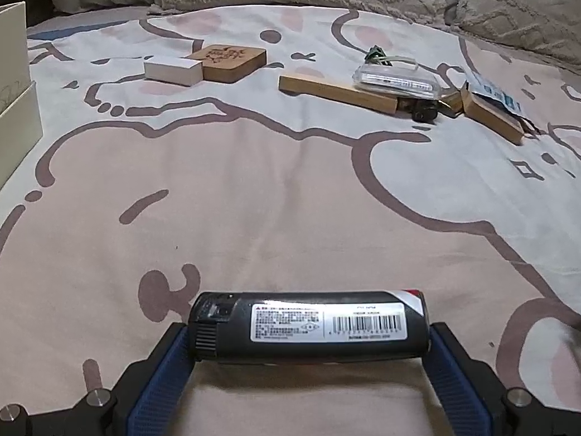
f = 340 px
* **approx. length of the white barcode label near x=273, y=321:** 4.9 centimeters
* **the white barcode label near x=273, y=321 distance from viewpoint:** 10.5 centimeters
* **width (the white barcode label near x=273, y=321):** 1.2 centimeters
